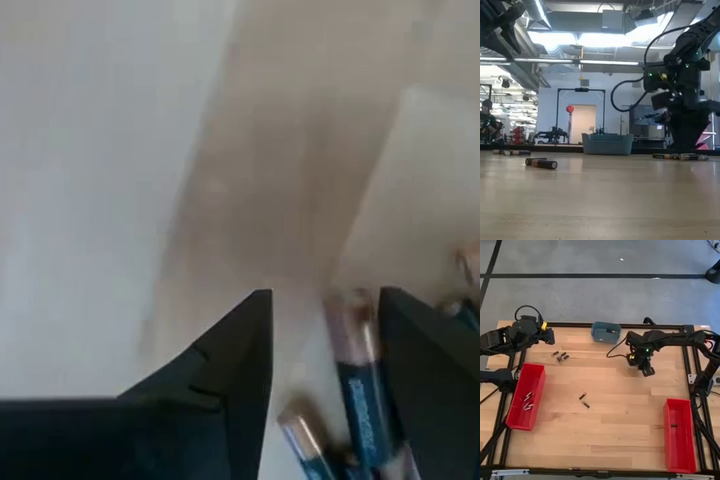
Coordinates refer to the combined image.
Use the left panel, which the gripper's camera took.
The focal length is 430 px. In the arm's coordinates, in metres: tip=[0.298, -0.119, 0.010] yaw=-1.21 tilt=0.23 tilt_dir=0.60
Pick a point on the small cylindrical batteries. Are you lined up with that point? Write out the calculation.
Small cylindrical batteries: at (358, 380)
Where the gripper would land: (322, 296)
Gap right in the image: about 0.010 m
Gap up in the image: about -0.020 m
Image right, in the arm's axes = (cos(yaw), sin(yaw)) = (cos(-1.21), sin(-1.21)) = (0.353, -0.936)
Image up, in the arm's axes = (-sin(yaw), cos(yaw)) = (0.936, 0.353)
Move = gap right * image right + gap up * image up = 0.010 * (0.353, -0.936) + (-0.020) * (0.936, 0.353) = (-0.015, -0.016) m
New position = tip + move = (0.298, -0.119) + (-0.015, -0.016) = (0.283, -0.135) m
Length of the move = sqrt((-0.015)^2 + (-0.016)^2) = 0.022 m
Lined up (within 0.02 m)? 0.022 >= 0.02, so no
